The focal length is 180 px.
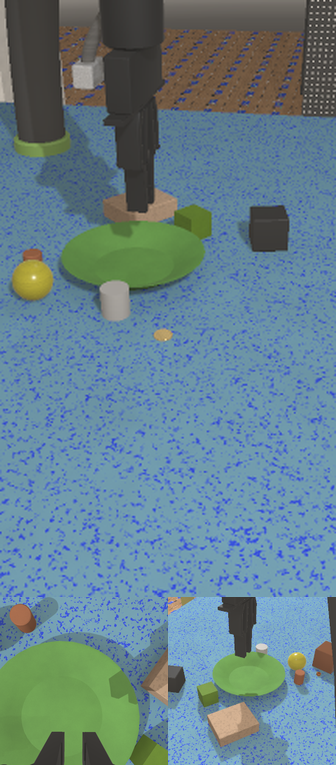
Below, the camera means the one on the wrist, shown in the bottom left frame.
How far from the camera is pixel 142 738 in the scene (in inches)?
7.99

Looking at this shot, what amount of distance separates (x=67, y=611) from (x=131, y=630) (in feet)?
0.253

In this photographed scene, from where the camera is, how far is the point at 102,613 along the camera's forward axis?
20.4 cm

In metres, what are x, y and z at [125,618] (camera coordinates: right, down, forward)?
(0.048, -0.072, 0.206)

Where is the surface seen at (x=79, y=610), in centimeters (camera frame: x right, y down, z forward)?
(-0.5, -8.0, 20.1)

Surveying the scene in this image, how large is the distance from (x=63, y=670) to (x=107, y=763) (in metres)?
0.127

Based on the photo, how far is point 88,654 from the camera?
183 mm

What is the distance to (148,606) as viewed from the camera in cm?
20.8

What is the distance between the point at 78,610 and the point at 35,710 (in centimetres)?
12.3

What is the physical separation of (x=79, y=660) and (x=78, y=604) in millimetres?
67

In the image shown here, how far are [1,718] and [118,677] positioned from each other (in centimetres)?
12.8

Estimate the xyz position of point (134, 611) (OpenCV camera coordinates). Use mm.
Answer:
(58, -80, 207)

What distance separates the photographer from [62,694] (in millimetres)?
195

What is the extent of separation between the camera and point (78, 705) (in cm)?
19.7

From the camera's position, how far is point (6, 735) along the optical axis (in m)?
0.181

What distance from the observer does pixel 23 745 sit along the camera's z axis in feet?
0.615

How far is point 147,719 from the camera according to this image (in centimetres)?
20.8
